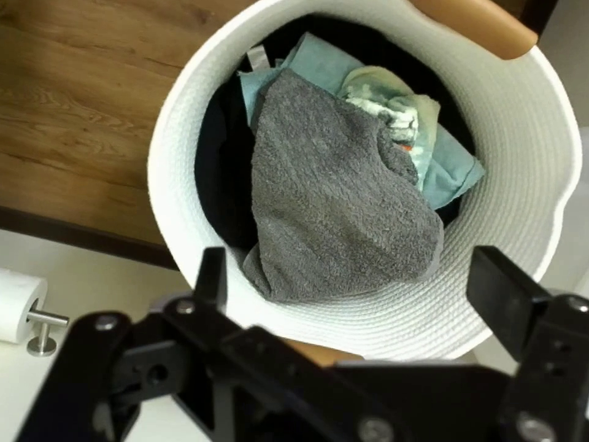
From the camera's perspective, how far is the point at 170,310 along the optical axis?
11.2cm

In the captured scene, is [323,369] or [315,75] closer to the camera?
[323,369]

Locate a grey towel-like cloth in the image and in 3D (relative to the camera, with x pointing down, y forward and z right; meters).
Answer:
(332,197), at (-0.024, 0.466, 0.039)

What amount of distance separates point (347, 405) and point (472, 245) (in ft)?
1.831

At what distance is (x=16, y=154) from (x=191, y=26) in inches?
21.73

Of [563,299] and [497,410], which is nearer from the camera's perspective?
[497,410]

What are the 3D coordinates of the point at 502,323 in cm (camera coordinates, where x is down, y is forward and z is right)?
(3.2, 14.2, 6.4)

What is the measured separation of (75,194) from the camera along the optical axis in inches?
46.14

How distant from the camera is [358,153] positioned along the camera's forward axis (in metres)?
0.455

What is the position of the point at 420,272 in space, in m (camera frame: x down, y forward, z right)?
(0.061, 0.543, 0.148)

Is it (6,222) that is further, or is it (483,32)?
(6,222)

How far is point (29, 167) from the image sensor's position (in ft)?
3.697

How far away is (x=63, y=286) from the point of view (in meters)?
0.962

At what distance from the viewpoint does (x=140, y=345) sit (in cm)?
10.7

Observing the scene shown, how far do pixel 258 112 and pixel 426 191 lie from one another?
9.54 inches

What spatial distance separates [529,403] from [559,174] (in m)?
0.461

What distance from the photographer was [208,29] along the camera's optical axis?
108.1 centimetres

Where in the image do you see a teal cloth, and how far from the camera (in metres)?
[323,62], 0.528 metres

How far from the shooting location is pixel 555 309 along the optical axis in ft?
0.394
